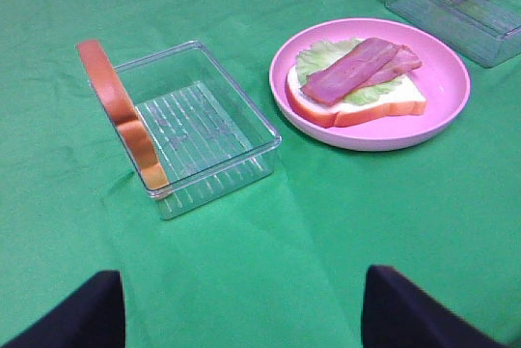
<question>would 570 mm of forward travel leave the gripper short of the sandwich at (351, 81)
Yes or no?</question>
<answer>no</answer>
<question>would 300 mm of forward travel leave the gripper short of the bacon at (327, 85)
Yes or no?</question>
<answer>yes</answer>
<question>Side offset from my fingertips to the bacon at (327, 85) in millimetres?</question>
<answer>97 mm to the right</answer>
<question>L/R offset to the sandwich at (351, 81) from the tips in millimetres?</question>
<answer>121 mm to the right</answer>
